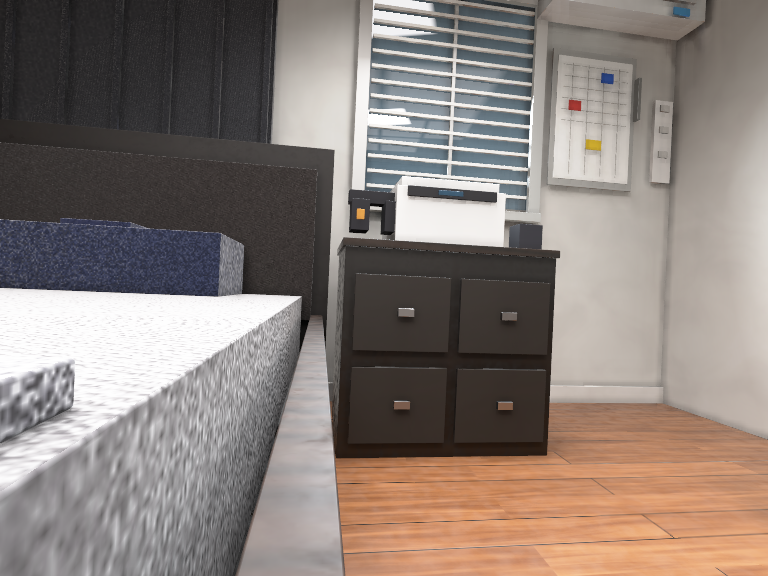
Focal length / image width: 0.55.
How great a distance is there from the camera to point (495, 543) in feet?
3.556

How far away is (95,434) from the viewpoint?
0.144 meters

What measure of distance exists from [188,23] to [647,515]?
2.797 m

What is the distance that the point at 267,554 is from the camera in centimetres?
20.9

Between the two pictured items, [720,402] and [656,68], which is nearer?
[720,402]

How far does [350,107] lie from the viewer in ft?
7.758

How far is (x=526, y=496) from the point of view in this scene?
1344 mm

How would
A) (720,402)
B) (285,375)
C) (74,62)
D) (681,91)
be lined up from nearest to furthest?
1. (285,375)
2. (74,62)
3. (720,402)
4. (681,91)

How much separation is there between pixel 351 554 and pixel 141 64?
233.8cm

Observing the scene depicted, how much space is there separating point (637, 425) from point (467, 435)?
3.617 feet

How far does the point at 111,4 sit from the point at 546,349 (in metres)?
2.581

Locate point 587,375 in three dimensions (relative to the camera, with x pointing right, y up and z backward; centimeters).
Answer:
(122.7, -52.8, -258.8)

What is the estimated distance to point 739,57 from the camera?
7.372 ft

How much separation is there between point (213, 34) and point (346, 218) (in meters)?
1.127

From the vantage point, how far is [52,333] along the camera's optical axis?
1.211 feet

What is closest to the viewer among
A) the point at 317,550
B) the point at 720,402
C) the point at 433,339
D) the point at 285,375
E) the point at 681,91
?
the point at 317,550

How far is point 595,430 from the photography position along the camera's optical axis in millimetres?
2043

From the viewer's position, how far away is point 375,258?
158.5 cm

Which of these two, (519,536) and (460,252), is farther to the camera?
(460,252)

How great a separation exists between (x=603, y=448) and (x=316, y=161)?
67.73 inches

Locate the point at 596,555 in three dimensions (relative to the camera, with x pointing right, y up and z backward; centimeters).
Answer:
(52.2, -65.7, -105.3)

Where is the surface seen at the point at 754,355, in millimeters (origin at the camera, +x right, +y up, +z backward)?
(1813, -330, -2100)

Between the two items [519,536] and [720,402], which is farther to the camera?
[720,402]
